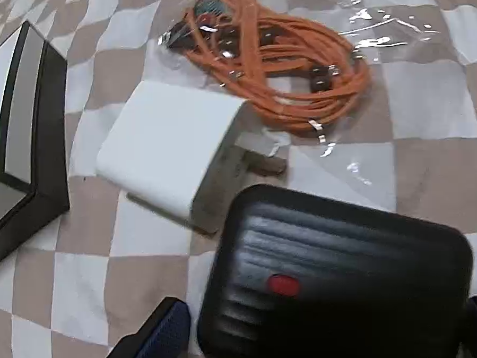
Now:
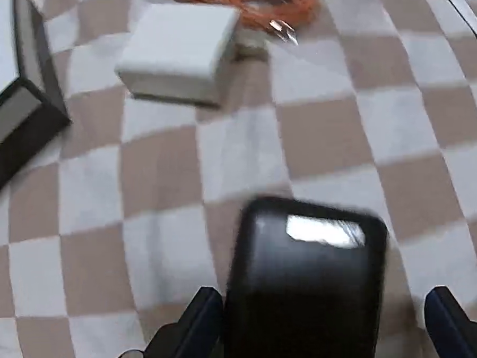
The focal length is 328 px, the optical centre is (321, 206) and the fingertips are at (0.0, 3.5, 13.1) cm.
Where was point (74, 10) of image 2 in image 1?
[91, 62]
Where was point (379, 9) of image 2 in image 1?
[458, 90]
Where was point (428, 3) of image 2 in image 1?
out of view
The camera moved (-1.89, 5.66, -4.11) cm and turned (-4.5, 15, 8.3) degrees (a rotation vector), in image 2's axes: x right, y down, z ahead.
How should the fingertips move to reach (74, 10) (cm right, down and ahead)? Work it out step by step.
Same point in image 1: (91, 62)
Lens distortion: too large to triangulate
Depth: about 14.0 cm
Right of the camera: about -16.4 cm
Down from the camera: about -13.0 cm
From the fingertips = (right, down, depth) - fingertips = (-16.4, -13.0, 14.0) - (0.0, 3.5, 13.1) = (-16.4, -16.5, 0.9) cm
Would closing now pinch that exact spot? no
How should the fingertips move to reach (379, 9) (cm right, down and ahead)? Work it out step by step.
Same point in image 1: (458, 90)
Lens distortion: too large to triangulate
Depth: about 17.6 cm
Right of the camera: about 3.6 cm
Down from the camera: about -12.3 cm
From the fingertips = (right, down, depth) - fingertips = (3.6, -12.3, 17.6) - (0.0, 3.5, 13.1) = (3.6, -15.8, 4.5) cm
Would closing now pinch that exact spot? no
